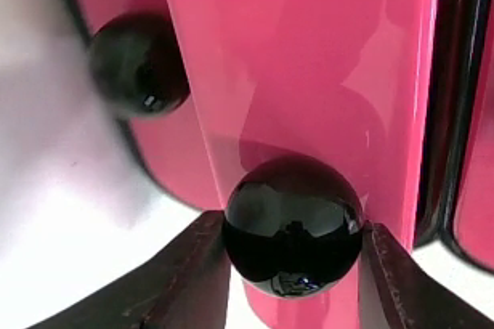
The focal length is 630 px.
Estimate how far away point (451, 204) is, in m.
0.210
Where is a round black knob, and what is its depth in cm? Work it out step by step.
Position in the image: (291, 231)
Endpoints: (262, 289), (324, 166)
Span in pixels = √((324 - 262)² + (289 - 166)²) = 138 px
True span ≈ 2.9 cm
Depth = focal length × true span / span in pixels = 630 × 2.9 / 138 = 13.2 cm
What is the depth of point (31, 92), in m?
0.183
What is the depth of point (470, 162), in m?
0.191
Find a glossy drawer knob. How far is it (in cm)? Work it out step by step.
Position in the image: (137, 71)
Endpoints: (121, 16), (150, 116)
Span in pixels = √((150 - 121)² + (116 - 16)²) = 104 px
True span ≈ 2.9 cm
Depth = focal length × true span / span in pixels = 630 × 2.9 / 104 = 17.6 cm
